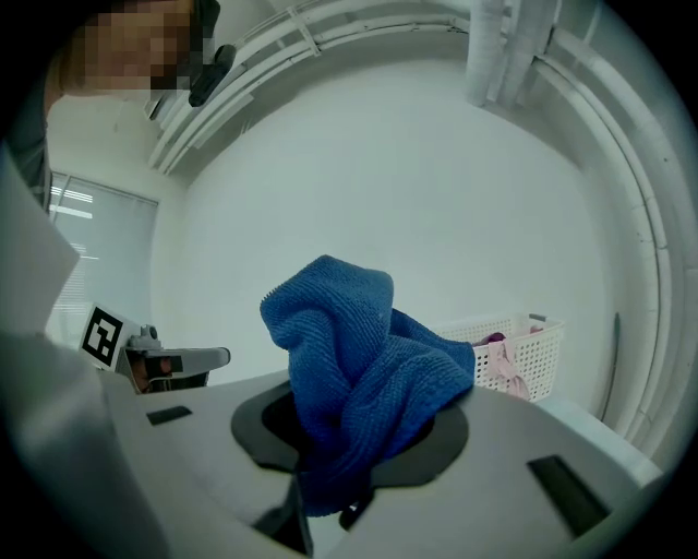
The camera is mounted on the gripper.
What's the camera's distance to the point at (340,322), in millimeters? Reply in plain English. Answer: Looking through the camera, the point at (340,322) is about 69 mm away.
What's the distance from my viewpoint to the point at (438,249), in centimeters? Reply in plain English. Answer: The distance from the camera to the point at (438,249) is 55.6 cm.
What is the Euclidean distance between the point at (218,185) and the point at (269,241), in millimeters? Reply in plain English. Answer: The vector from the point at (218,185) to the point at (269,241) has a length of 925 mm.
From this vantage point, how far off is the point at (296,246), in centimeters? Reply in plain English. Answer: In camera coordinates, the point at (296,246) has a depth of 74.3 cm.
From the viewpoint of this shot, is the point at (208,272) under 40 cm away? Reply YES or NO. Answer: NO
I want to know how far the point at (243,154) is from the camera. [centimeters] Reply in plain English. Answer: The point at (243,154) has a depth from the camera of 96.2 cm.
